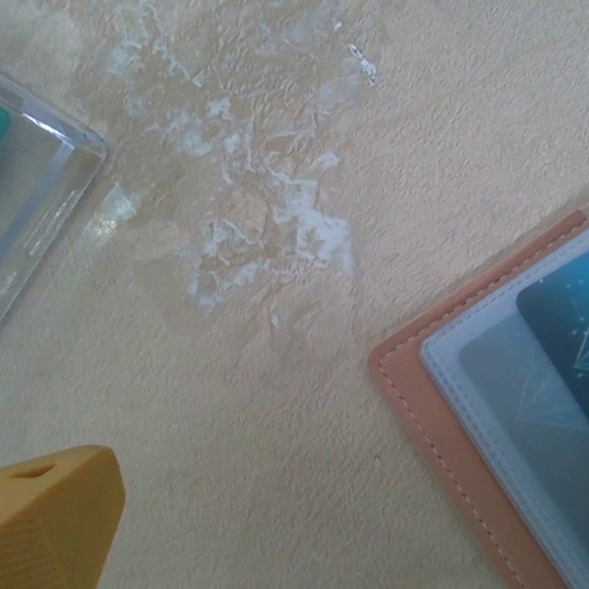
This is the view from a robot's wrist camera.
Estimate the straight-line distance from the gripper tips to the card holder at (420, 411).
About 2.2cm.
